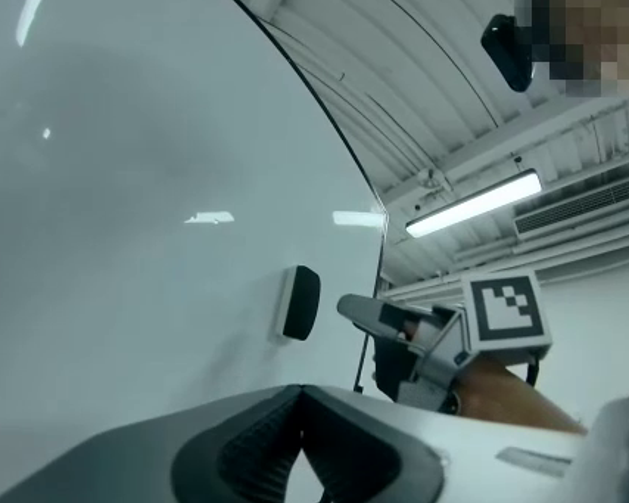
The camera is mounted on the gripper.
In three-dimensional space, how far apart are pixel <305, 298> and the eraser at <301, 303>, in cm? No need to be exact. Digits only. 1
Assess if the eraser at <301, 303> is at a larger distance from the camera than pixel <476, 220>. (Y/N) N
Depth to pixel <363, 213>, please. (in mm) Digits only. 584
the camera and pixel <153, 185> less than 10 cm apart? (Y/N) N
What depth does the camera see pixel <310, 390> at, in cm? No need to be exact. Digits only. 9
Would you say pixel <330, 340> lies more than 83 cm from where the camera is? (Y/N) N
